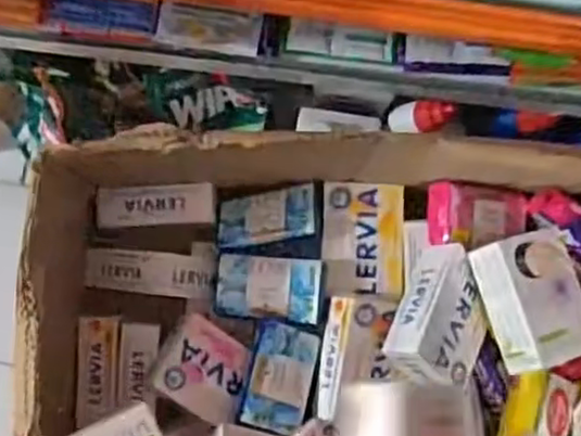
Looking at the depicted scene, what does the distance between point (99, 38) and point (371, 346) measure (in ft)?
1.17

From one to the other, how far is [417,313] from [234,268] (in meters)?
0.14

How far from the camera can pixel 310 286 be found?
0.56 meters

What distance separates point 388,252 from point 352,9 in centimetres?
19.8

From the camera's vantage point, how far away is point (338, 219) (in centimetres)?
58.8

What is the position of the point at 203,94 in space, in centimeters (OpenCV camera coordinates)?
(-9.3, -12.8, 79.4)

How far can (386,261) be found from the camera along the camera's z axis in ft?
1.92

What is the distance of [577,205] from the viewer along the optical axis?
1.884ft

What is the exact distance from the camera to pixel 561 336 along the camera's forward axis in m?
0.52

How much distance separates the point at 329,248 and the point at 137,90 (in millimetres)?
323

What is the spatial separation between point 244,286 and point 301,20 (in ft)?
0.75

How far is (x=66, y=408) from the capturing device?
0.57 m

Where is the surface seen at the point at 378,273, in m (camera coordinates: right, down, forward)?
(0.067, 0.045, 0.581)

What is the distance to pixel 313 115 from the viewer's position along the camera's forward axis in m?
0.78

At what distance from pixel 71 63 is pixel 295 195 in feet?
1.32

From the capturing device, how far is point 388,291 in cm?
57.8

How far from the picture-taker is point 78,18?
2.100 ft

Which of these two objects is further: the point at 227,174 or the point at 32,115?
the point at 32,115

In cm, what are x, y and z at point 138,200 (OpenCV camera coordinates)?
(-12.1, -1.3, 58.2)

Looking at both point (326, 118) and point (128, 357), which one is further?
point (326, 118)

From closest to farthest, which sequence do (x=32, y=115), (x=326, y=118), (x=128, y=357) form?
(x=128, y=357) → (x=326, y=118) → (x=32, y=115)

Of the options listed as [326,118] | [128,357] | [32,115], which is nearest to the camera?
[128,357]
